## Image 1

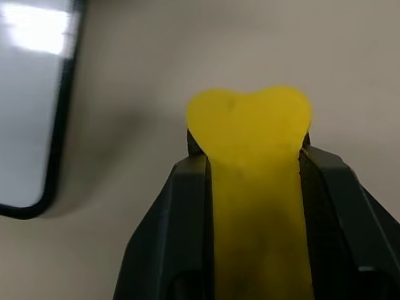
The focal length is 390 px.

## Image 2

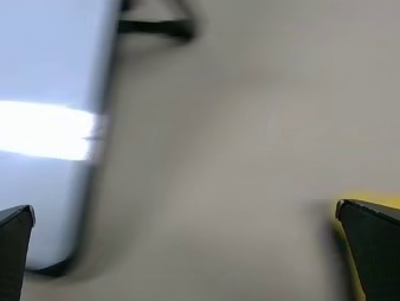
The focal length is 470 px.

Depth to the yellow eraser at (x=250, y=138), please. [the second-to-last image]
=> 96 mm.
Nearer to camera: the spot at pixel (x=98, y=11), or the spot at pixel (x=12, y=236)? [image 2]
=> The spot at pixel (x=12, y=236).
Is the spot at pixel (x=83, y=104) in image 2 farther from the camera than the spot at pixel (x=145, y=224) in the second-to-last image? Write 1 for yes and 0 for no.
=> 1
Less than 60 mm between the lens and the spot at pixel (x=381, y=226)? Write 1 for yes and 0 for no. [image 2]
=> 0
